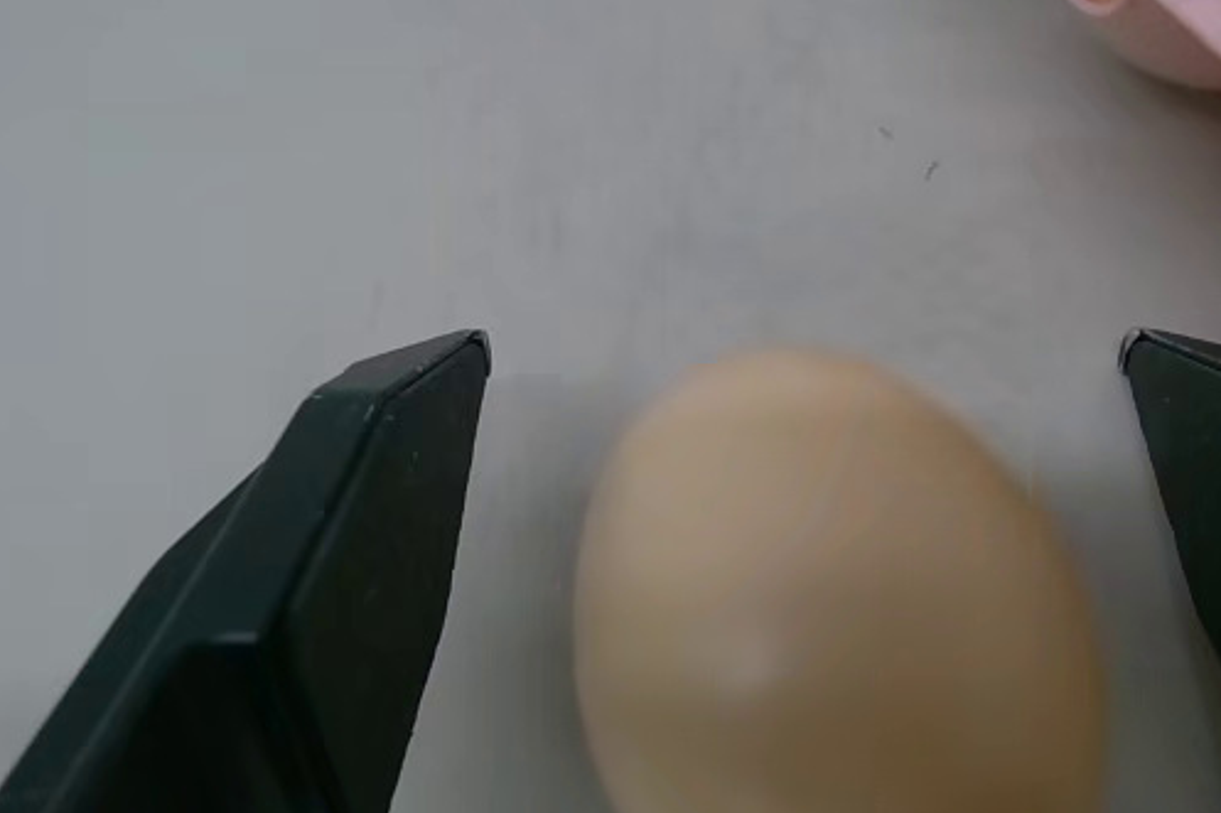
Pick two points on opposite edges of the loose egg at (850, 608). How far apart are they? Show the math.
Real size ≈ 4.2 cm
Edge pixels: (575, 613), (1089, 605)
Size in pixels = √((1089 − 575)² + (613 − 605)²) = 514 px
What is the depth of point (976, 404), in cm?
10.6
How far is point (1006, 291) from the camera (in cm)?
11.2
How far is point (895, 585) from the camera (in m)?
0.070
